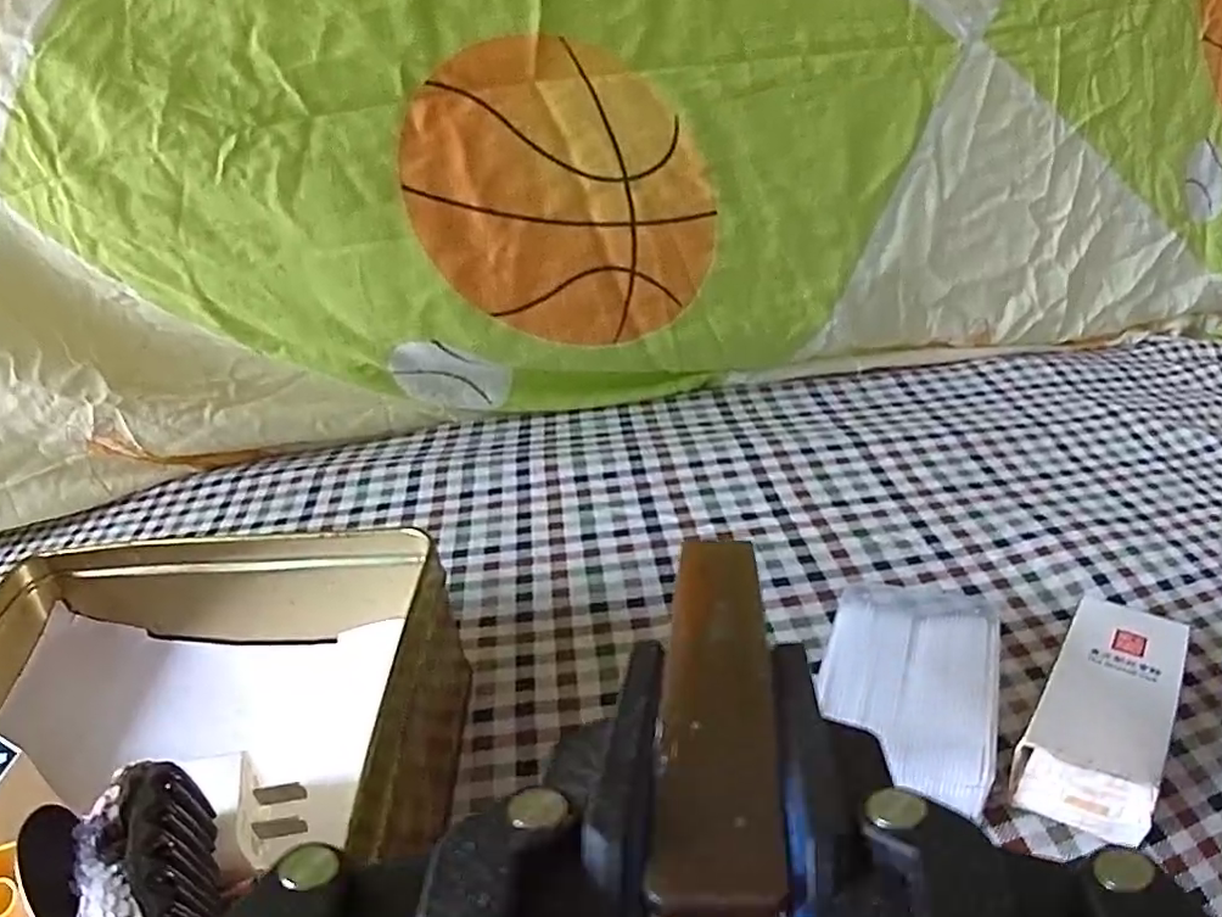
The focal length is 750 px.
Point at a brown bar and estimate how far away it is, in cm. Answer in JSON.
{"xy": [719, 884], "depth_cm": 7.2}
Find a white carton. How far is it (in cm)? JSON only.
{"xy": [1091, 759], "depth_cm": 16.1}
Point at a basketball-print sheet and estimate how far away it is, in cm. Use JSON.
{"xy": [265, 49], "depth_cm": 24.7}
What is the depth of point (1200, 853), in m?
0.153
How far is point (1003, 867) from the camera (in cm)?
6.6
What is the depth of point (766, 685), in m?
0.105
